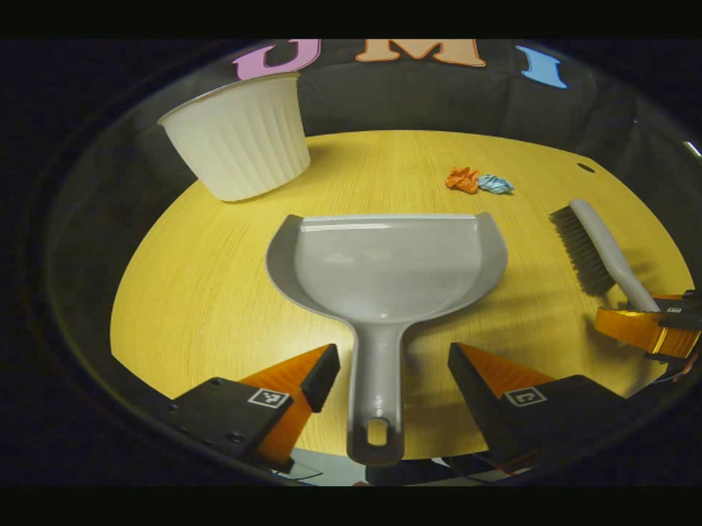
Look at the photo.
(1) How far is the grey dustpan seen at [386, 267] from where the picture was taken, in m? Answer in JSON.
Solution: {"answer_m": 0.214}
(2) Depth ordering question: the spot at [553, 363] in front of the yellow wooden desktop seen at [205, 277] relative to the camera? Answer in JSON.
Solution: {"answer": true}
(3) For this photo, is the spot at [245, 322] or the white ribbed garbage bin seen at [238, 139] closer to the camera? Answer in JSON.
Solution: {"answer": "spot at [245, 322]"}
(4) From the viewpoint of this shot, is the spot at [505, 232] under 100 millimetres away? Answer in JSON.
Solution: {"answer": false}
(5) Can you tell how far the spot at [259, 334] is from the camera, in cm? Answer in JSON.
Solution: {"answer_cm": 19.9}
